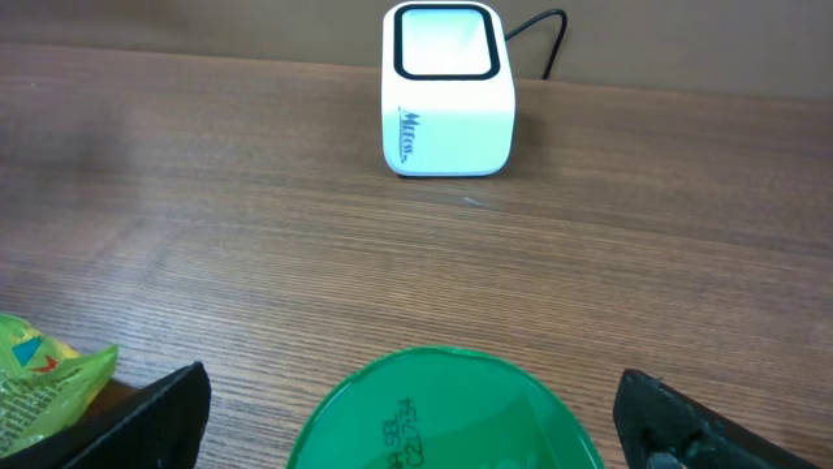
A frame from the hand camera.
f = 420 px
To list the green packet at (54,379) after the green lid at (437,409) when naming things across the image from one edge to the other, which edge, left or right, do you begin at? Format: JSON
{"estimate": "right"}
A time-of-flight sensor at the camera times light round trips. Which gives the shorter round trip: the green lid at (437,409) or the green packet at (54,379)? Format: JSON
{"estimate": "the green lid"}
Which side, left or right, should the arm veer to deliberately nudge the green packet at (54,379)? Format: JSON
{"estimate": "left"}
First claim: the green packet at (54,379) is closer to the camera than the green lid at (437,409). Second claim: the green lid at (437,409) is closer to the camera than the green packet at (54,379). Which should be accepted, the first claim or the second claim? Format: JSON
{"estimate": "the second claim"}
